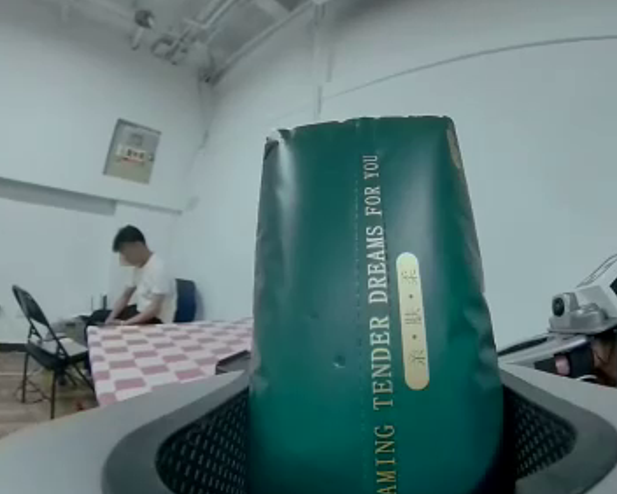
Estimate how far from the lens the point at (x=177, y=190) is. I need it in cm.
274 cm from the camera.
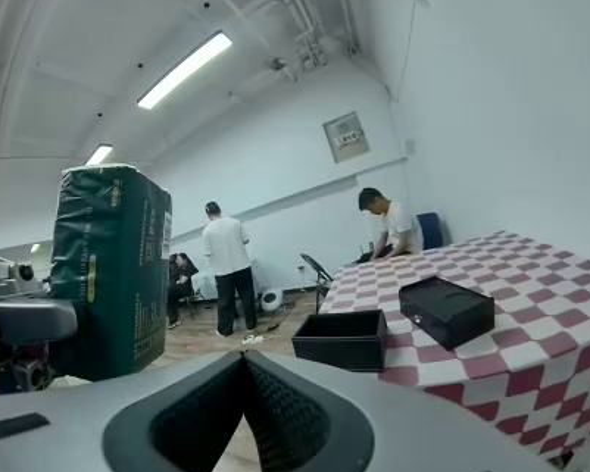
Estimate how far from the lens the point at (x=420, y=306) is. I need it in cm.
55 cm from the camera.
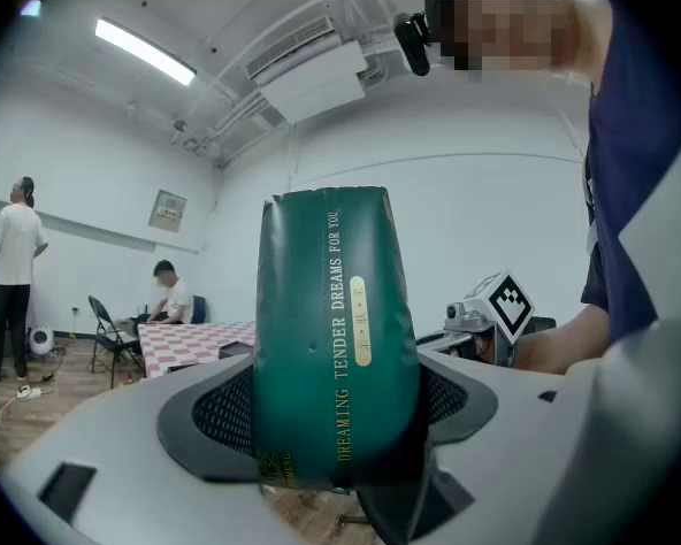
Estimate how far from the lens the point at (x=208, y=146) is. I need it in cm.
189 cm from the camera.
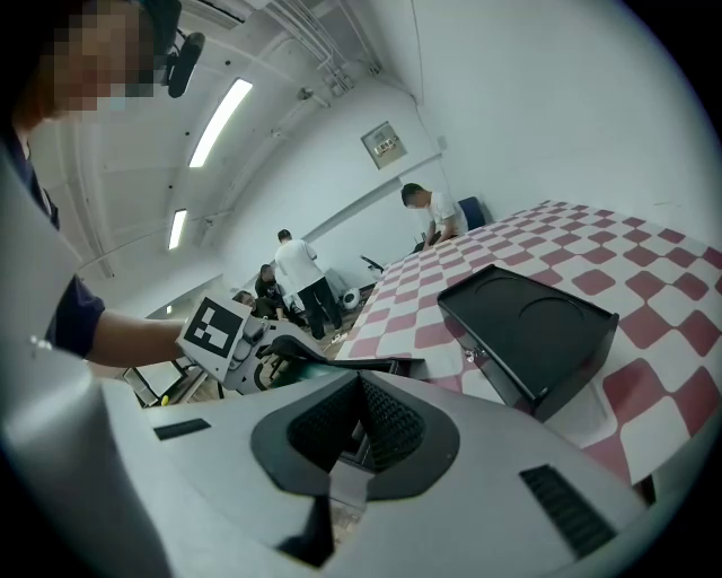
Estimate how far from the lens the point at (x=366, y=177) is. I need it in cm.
223 cm from the camera.
